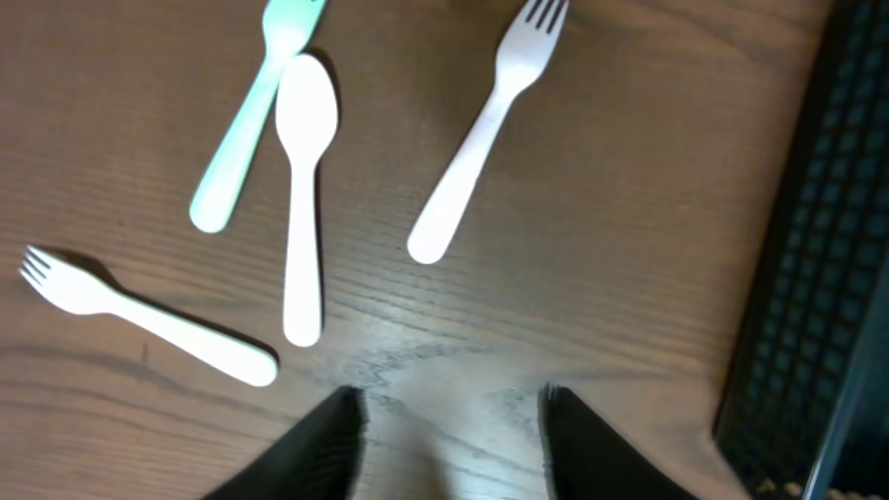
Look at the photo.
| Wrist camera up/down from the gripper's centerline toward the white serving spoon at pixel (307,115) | up |
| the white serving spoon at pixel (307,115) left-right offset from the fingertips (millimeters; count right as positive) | -74 |
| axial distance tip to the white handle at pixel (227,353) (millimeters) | 141 |
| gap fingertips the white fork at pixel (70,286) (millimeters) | 271 |
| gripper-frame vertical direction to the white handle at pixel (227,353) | down |
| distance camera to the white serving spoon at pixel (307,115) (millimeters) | 239 |
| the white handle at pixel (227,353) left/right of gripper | left |
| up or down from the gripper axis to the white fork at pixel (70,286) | down |
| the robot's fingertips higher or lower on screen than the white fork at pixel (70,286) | lower |
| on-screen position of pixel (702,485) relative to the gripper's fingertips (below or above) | below |
